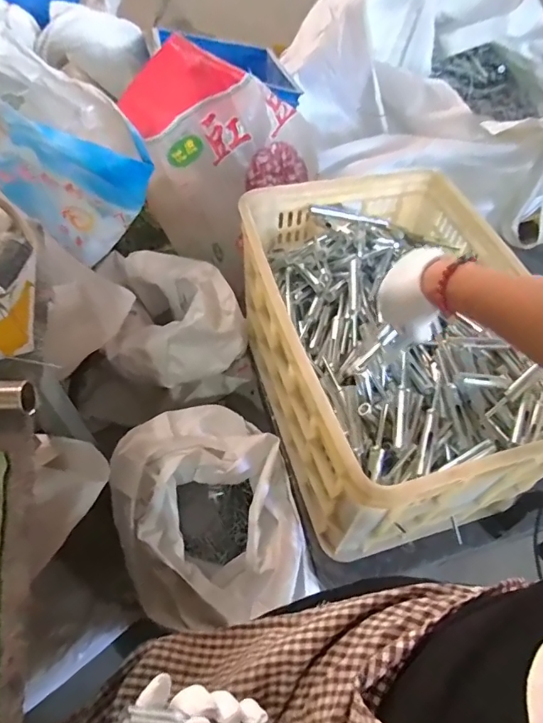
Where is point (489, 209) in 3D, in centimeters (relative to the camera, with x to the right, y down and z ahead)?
(50.3, -34.6, 107.9)

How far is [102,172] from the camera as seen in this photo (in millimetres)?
707

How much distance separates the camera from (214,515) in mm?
906

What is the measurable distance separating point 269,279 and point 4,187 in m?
0.462

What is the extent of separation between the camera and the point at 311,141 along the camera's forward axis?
0.960 m

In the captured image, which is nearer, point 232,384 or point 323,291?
point 323,291

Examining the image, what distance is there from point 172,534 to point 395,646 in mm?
443

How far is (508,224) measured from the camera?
1140 mm

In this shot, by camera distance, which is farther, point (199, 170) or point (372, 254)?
point (199, 170)

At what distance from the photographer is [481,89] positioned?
163.1 cm

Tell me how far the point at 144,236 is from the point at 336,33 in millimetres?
657

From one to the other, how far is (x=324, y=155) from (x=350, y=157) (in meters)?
0.062

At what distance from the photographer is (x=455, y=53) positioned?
170.8 centimetres

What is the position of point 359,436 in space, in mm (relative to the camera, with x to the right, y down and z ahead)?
(113, 97, 581)

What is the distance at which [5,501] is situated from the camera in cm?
35.9

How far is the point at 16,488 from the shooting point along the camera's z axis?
36.8 centimetres

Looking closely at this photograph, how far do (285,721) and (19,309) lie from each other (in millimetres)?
411

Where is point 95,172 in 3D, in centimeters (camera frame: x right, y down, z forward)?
(-25.3, -27.1, 70.7)

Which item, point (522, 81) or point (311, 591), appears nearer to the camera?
point (311, 591)

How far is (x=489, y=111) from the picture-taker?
1603 millimetres

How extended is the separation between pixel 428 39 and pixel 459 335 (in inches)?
42.99

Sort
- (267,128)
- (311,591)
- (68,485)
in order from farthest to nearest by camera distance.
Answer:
(267,128), (311,591), (68,485)

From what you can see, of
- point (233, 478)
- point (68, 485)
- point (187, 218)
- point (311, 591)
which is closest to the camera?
point (68, 485)
